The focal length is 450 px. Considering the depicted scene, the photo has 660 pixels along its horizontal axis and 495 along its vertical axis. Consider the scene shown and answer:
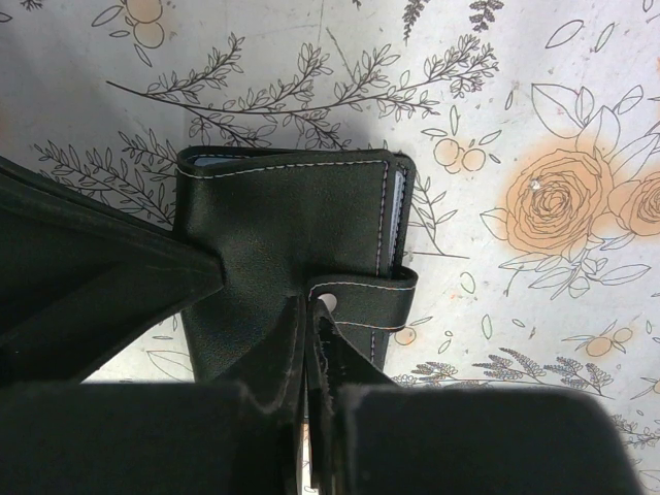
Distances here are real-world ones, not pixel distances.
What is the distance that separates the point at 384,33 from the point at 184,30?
0.198 ft

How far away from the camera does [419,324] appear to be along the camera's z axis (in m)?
0.186

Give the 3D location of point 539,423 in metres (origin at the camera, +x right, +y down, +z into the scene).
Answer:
(0.015, 0.013, 0.033)

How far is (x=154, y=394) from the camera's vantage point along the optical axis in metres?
0.033

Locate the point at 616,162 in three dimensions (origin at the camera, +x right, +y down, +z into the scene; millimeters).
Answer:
(103, -31, 165)

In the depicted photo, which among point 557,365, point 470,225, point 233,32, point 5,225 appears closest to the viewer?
point 5,225

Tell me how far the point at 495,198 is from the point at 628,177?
5.0cm

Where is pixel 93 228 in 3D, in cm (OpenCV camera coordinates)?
(-6.1, -0.5, 11.2)

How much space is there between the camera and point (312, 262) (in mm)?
152

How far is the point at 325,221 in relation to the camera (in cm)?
14.5

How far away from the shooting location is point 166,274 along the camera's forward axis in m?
0.136

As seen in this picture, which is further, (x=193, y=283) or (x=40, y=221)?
(x=193, y=283)

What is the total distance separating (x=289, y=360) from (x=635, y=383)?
0.201 meters

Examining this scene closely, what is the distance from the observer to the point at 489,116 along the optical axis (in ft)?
0.500

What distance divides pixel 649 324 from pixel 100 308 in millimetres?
219

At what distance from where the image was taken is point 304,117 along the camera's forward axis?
145 mm

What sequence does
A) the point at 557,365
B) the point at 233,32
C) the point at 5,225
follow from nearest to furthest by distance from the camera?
the point at 5,225 → the point at 233,32 → the point at 557,365

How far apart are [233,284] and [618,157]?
144mm

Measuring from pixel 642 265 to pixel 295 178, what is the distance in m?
0.149

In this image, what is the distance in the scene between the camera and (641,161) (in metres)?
0.166

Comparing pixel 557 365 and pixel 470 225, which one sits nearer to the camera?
pixel 470 225

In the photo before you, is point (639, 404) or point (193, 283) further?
point (639, 404)

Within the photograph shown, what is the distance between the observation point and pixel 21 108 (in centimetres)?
13.4
